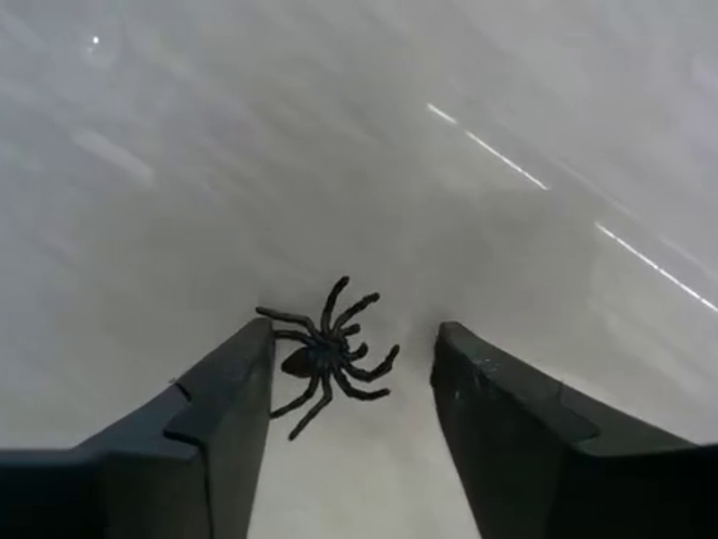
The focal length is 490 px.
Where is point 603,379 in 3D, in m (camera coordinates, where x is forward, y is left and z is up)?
(0.110, -0.053, -0.024)

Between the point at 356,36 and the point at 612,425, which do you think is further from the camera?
the point at 356,36

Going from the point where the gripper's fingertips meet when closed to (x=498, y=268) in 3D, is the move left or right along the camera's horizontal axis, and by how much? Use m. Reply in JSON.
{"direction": "right", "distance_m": 0.027}

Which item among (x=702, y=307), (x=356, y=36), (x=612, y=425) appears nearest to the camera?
(x=612, y=425)

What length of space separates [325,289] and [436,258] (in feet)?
0.076

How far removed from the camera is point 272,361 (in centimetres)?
10.0

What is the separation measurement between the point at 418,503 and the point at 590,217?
74 mm

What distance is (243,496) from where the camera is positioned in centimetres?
7.9

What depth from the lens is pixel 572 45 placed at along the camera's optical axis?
0.092 m

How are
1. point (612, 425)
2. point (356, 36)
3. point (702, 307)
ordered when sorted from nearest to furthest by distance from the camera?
point (612, 425)
point (356, 36)
point (702, 307)

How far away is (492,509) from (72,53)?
10.9 cm

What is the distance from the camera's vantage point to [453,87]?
0.301ft

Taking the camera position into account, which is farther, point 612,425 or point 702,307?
point 702,307

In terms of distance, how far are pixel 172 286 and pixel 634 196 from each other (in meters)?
0.094

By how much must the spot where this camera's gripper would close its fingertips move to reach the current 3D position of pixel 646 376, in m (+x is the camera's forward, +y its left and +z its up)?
(0.002, -0.062, -0.005)

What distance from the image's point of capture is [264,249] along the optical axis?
0.097 metres

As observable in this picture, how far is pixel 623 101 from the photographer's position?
9.5 centimetres

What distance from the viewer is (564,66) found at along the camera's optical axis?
0.092 meters

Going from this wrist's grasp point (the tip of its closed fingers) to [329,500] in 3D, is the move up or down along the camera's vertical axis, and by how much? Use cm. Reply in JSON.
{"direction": "down", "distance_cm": 3.6}

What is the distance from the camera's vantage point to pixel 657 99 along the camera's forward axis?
0.095m

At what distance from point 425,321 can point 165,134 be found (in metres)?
0.064

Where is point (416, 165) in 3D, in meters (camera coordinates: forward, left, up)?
(0.095, -0.011, 0.020)

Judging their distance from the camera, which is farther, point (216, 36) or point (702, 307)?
point (702, 307)

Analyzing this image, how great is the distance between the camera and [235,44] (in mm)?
86

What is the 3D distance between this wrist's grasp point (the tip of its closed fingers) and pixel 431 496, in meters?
0.038

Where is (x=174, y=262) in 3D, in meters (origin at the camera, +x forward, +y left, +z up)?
(0.096, 0.038, 0.001)

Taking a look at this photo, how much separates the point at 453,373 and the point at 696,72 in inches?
2.81
